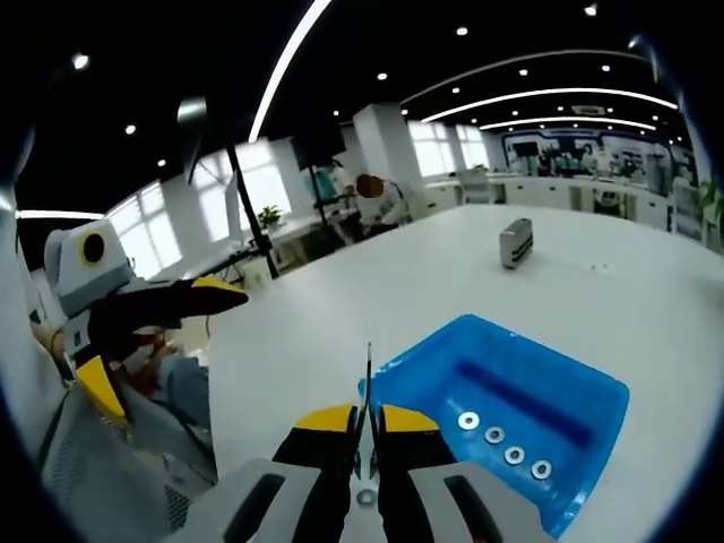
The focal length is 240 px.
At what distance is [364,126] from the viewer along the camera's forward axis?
3503 millimetres

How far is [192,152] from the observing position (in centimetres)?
54.0

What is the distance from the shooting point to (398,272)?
475 mm

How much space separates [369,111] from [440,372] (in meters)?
4.332

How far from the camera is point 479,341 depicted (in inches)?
7.55

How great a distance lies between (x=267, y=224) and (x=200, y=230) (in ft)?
5.301

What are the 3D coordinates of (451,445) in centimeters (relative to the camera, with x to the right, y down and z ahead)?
(6.4, 11.5, 14.2)

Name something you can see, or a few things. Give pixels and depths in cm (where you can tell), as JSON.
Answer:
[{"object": "tabletop", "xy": [341, 299], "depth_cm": 42.7}, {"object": "tweezers", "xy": [368, 379]}, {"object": "container", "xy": [543, 379], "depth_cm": 13.5}, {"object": "washer", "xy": [364, 496], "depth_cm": 12.2}]

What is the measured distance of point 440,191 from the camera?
3057mm

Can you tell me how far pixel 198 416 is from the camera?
0.517 m

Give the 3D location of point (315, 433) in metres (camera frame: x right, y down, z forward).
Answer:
(-0.018, 0.051, 0.072)

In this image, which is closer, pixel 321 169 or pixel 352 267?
pixel 352 267

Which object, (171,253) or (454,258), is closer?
(454,258)

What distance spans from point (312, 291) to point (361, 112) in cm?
427.2

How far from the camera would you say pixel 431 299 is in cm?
34.8

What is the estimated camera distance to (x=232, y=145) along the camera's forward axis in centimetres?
64.9

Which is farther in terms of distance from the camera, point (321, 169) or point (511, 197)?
point (511, 197)

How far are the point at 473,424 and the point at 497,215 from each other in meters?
0.797
